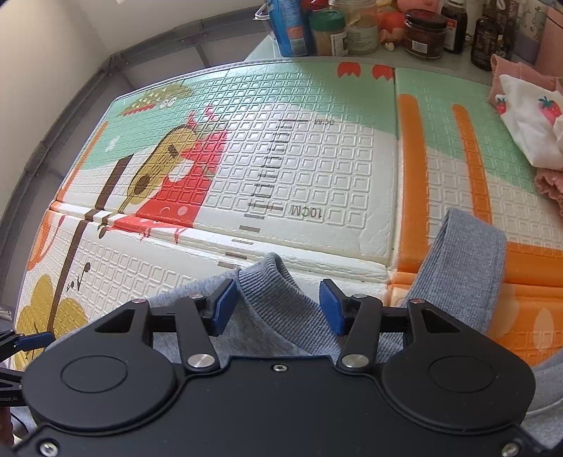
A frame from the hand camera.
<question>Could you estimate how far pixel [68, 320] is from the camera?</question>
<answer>9.0 in.</answer>
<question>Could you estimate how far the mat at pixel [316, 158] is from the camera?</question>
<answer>9.5 in.</answer>
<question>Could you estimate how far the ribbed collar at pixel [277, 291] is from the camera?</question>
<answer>5.5 in.</answer>
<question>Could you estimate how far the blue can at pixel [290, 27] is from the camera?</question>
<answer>11.4 in.</answer>
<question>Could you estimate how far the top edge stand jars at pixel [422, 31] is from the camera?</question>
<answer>9.7 in.</answer>
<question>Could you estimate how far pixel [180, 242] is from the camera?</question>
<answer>9.3 in.</answer>
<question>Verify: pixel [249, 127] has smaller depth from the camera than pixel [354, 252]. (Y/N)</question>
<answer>N.</answer>
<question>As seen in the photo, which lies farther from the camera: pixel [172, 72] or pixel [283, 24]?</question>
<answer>Pixel [172, 72].</answer>
